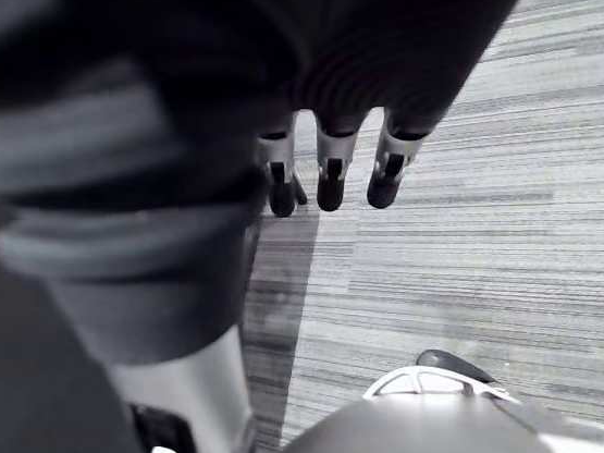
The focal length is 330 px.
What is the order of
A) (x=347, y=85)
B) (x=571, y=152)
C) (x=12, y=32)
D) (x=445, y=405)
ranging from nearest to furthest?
1. (x=12, y=32)
2. (x=347, y=85)
3. (x=445, y=405)
4. (x=571, y=152)

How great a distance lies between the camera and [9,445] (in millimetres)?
215

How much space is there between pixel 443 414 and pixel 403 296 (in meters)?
0.467

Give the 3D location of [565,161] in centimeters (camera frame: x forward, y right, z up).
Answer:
(55.2, 45.1, 11.0)

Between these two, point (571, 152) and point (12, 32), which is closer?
point (12, 32)

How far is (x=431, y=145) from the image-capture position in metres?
0.670

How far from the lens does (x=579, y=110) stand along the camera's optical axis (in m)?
0.571

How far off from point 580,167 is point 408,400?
1.986 ft

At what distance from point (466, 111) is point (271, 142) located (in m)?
0.680

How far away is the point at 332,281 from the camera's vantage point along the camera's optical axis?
25.50 inches

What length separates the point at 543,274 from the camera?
0.506m

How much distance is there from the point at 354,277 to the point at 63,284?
60.3cm

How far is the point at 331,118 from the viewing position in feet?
0.275

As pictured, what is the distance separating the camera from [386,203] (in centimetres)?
17.3

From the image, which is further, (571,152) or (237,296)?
(571,152)

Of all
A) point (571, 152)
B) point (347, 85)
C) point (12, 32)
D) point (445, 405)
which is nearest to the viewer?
point (12, 32)

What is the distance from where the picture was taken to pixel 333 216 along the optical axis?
2.308 feet

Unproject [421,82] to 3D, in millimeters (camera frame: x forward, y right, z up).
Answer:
(73, 26, 32)

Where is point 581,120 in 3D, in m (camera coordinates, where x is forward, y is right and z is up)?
(0.564, 0.487, 0.184)

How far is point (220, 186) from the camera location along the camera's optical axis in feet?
0.190

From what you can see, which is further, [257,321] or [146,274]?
[257,321]

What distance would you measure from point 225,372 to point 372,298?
55.8 centimetres

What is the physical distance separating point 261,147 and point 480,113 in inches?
26.72
